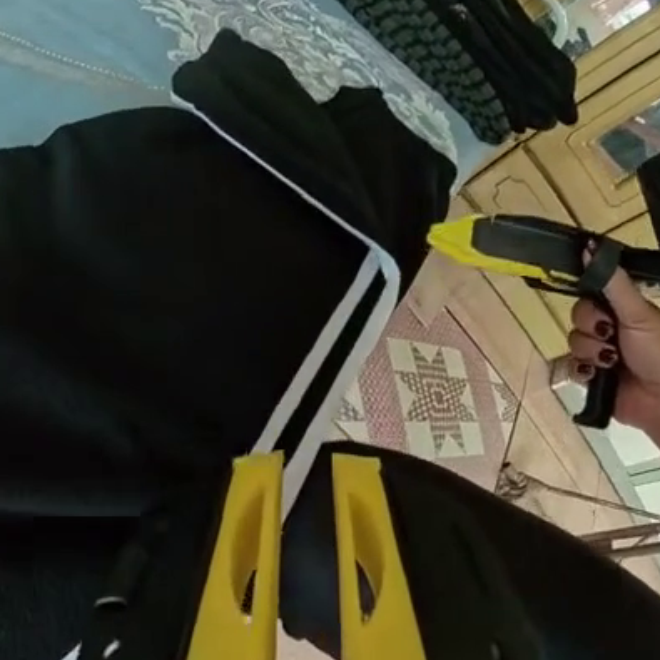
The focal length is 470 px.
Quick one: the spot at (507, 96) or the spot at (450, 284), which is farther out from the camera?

spot at (450, 284)

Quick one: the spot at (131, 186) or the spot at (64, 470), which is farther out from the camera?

spot at (131, 186)

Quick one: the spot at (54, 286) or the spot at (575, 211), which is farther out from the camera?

spot at (575, 211)

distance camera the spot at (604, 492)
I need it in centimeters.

159.1

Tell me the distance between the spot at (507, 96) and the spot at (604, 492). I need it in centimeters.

159.5

